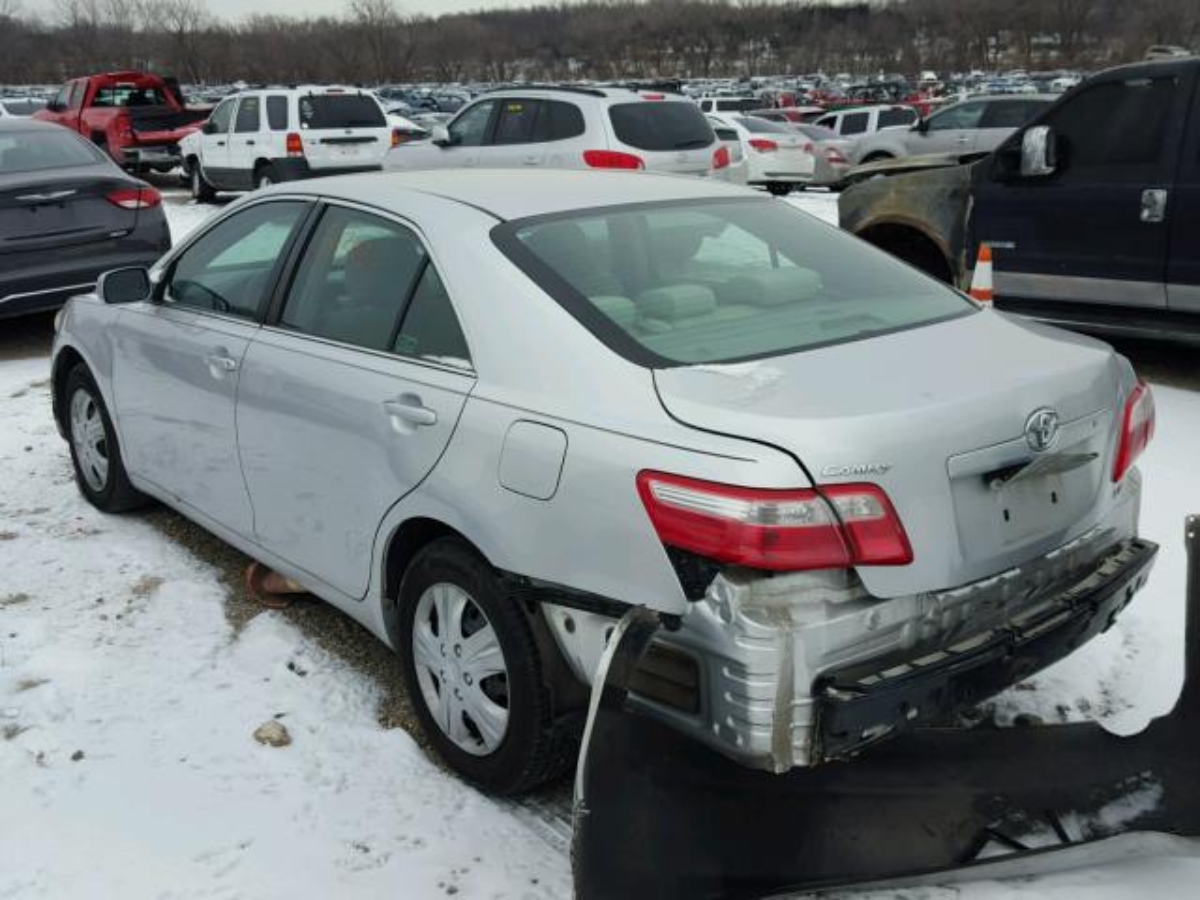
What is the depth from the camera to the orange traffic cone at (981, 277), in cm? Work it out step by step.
Edge pixels: (983, 243), (980, 302)
Actual span parallel to the image plane ≈ 34.5 cm
Apparent span = sqrt((983 - 980)^2 + (302 - 243)^2) = 59 px
Focal length ≈ 1180 px
Depth = focal length * actual span / apparent span = 1180 * 34.5 / 59 = 690.0 cm
